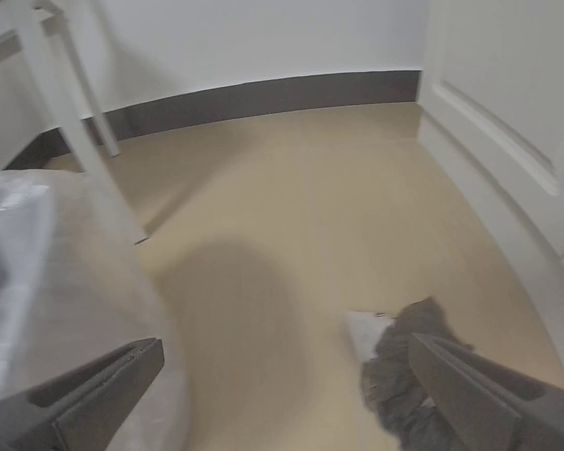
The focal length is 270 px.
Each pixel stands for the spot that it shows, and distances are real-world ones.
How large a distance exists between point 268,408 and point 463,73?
0.50 m

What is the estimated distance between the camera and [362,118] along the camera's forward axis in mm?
629

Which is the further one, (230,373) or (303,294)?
(303,294)

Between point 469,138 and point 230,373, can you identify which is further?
point 469,138

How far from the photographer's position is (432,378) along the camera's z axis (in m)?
0.08

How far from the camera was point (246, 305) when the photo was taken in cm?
33.1

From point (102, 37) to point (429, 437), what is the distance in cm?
86.8

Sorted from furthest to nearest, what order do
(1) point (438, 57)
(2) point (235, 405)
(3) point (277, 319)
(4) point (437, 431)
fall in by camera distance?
(1) point (438, 57) → (3) point (277, 319) → (2) point (235, 405) → (4) point (437, 431)

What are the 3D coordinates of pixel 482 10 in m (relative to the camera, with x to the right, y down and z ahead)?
(0.260, -0.272, 0.228)

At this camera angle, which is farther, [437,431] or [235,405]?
[235,405]

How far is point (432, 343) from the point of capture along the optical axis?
83 millimetres

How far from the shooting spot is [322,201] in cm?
44.1

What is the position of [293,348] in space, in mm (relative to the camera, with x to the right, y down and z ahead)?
(12, 138, 289)

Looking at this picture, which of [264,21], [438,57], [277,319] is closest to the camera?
[277,319]

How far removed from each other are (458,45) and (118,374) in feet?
1.63

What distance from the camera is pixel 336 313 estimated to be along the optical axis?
1.024ft

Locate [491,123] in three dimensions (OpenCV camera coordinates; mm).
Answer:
(280, -131, 285)

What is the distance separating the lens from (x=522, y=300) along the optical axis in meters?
0.28

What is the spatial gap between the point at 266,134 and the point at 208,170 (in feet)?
0.56

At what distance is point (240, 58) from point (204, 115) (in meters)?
0.18

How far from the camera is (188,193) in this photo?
491 millimetres

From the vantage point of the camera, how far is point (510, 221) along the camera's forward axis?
0.964 feet

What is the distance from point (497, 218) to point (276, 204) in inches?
13.56
